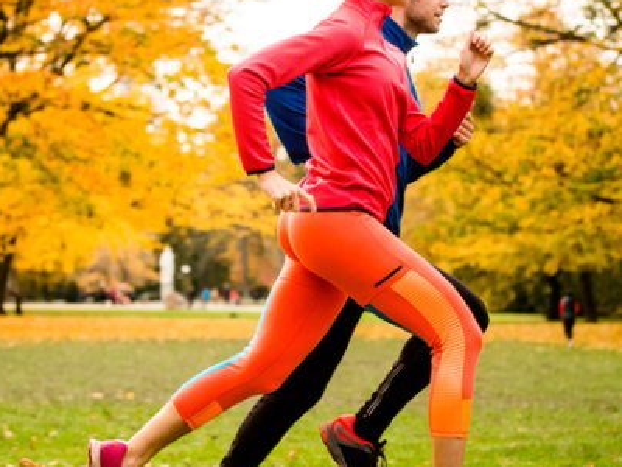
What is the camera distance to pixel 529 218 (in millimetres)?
26916

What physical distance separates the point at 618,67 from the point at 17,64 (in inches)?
568

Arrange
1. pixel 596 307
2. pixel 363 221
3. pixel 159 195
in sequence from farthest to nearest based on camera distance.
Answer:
pixel 596 307 > pixel 159 195 > pixel 363 221

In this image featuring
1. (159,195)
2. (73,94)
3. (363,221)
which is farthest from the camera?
(159,195)

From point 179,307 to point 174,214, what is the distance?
1339 inches

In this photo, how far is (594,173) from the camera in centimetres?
2364

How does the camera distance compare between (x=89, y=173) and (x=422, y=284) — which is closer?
(x=422, y=284)

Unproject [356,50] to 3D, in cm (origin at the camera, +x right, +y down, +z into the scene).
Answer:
(15, -59, 406)

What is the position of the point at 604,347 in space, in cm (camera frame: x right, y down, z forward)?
(586, 229, 2570)

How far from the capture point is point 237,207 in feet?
118

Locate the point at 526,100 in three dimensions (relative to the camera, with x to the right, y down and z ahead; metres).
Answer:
(5.34, -3.30, 31.61)

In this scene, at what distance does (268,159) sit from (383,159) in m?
0.44

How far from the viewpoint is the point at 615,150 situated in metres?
23.0

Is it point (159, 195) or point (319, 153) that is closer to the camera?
point (319, 153)

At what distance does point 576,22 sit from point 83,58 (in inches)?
486

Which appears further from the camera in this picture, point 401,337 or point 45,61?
point 401,337

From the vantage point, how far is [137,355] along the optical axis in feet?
67.7

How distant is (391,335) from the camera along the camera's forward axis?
31990mm

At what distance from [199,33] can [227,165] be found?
342cm

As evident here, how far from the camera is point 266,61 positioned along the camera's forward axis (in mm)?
3868

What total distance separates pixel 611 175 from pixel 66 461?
56.9 ft

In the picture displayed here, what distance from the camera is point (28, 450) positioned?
8626mm

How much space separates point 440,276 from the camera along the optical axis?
13.5 feet
